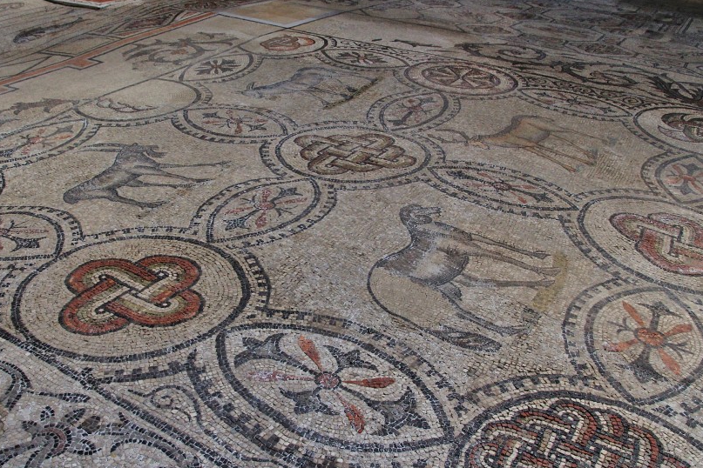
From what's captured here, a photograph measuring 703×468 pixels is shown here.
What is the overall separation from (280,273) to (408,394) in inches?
30.5

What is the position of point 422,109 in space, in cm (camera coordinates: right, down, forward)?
(47, -84, 414)

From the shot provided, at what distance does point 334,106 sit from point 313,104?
0.14 meters

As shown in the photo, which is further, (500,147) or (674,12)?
(674,12)

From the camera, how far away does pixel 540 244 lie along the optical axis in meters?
2.75

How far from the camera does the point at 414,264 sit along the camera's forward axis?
2585 millimetres

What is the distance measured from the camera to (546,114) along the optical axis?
13.5 ft

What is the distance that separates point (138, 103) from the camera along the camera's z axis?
408 cm

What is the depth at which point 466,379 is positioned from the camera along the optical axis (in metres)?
2.03

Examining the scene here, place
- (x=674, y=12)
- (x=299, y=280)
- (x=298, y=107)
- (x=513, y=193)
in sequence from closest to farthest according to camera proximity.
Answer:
(x=299, y=280) → (x=513, y=193) → (x=298, y=107) → (x=674, y=12)

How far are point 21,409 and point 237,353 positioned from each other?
26.6 inches

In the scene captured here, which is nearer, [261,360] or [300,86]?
[261,360]

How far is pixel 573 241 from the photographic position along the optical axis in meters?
2.78

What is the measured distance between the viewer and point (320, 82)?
4.56 meters

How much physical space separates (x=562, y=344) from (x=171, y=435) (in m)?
1.35

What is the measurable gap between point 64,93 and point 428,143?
256 centimetres

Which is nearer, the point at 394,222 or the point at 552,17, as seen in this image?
the point at 394,222

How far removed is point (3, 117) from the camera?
149 inches

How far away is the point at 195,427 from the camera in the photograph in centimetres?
180

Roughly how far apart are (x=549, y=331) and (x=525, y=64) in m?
3.40

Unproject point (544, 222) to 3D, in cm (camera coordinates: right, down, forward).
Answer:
(90, -6, 292)

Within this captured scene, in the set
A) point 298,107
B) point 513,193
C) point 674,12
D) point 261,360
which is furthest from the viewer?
point 674,12

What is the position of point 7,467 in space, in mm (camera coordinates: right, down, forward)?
(-939, 639, 1628)
